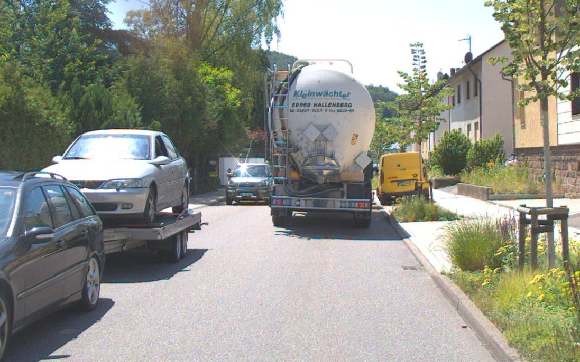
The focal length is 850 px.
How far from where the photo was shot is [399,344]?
297 inches

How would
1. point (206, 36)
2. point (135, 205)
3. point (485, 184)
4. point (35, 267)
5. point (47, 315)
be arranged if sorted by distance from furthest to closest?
point (206, 36) → point (485, 184) → point (135, 205) → point (47, 315) → point (35, 267)

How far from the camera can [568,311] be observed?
7.81 meters

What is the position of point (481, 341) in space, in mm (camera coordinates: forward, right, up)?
(7713, 1736, -1382)

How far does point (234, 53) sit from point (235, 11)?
234 cm

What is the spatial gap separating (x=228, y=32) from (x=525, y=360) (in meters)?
46.9

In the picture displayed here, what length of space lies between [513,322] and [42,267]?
13.6ft

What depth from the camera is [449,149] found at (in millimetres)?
51351

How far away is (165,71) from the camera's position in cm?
3522

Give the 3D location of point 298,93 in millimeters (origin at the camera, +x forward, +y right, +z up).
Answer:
(19234, 207, 1882)

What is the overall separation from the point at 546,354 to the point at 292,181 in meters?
13.5

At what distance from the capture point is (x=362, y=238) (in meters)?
18.5

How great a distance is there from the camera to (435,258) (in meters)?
14.2

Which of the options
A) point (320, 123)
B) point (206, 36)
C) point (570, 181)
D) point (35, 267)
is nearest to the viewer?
point (35, 267)

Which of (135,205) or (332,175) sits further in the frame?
(332,175)

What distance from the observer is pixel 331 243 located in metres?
17.0

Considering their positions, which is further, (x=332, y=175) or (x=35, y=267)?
(x=332, y=175)

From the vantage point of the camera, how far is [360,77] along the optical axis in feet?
64.1

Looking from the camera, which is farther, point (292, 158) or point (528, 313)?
point (292, 158)

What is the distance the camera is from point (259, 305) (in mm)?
9457

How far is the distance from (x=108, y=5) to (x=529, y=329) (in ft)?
113

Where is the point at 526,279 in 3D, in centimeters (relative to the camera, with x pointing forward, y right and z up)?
(864, 239, -96)

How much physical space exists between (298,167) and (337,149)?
102cm
